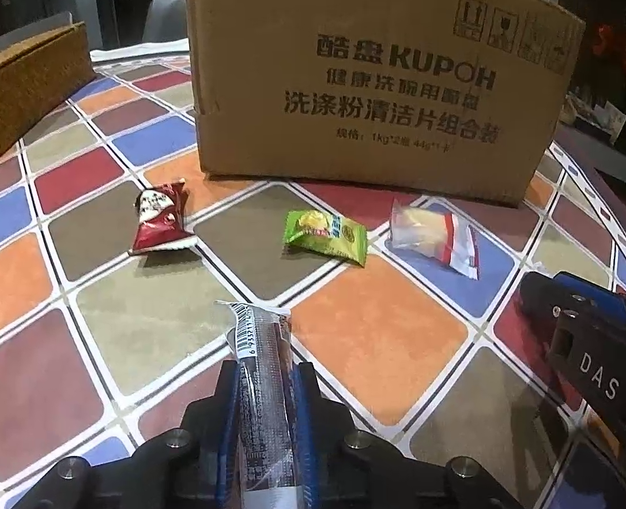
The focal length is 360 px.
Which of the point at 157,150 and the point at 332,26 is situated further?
the point at 157,150

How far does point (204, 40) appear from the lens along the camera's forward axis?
0.498 feet

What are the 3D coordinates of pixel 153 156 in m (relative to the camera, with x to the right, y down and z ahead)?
(-0.117, -0.075, 0.240)

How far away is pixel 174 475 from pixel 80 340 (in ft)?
0.345

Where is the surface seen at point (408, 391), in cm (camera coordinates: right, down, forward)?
(4.0, 5.5, 13.5)

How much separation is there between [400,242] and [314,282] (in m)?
0.050

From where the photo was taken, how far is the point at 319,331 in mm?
151

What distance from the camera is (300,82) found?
0.570 feet

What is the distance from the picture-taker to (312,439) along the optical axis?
0.243 feet

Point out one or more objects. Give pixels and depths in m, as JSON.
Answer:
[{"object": "woven basket", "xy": [0, 101], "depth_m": 0.228}, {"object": "green packet", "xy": [324, 236], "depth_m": 0.174}, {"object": "red packet", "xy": [159, 224], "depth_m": 0.161}, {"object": "large cardboard box", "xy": [376, 80], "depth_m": 0.173}]

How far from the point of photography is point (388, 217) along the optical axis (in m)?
0.211

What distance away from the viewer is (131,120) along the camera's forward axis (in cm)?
28.5

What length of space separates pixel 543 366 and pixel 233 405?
154 millimetres

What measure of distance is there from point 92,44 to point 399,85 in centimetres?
174.1

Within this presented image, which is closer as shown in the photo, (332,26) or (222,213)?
(332,26)

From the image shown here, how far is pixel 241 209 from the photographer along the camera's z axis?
0.203 meters

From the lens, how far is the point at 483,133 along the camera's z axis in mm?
194

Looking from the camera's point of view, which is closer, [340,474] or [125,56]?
[340,474]
